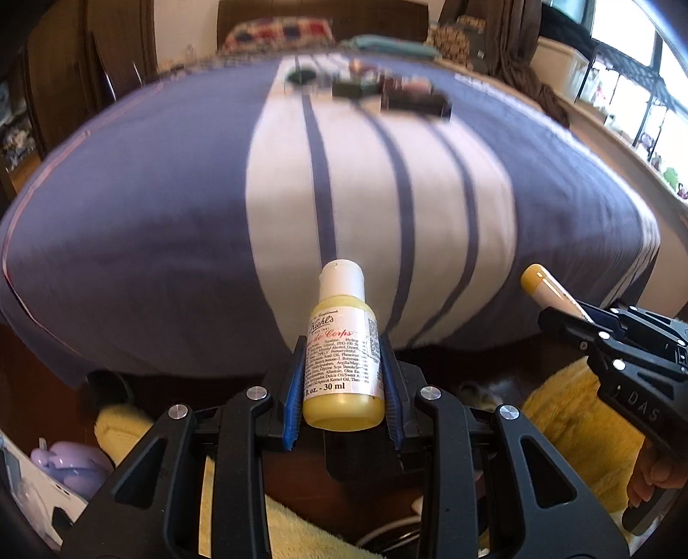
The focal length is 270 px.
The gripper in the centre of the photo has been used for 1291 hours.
- Is the point at column 390, row 489 more than 20 cm from where the picture was taken?
= yes
- So which is further, the tube @ column 542, row 286 or the point at column 335, row 428?
= tube @ column 542, row 286
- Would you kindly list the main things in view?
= Bed, pillows, bottle, black grippers, yellow fabric, window
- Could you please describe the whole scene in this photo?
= This is a bedroom with a large bed covered in a blue and white striped spread, with pillows at the far end and a bright window on the right. In front, a black gripper holds a small labelled bottle with a white cap, while a second black gripper on the right holds a small yellow-ended item. Some small blurry objects lie on the bed, and yellow fabric is visible below.
- The small yellow bottle @ column 342, row 344 is less than 20 cm from camera, true?
= yes
- So how far is the point at column 305, row 225 from the tube @ column 542, row 286, in centimeters? Roughly is fine.
= 15
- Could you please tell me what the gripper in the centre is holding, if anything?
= A small yellow bottle with a white cap
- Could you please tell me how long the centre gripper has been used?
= The centre gripper has been used for 1291 hours.
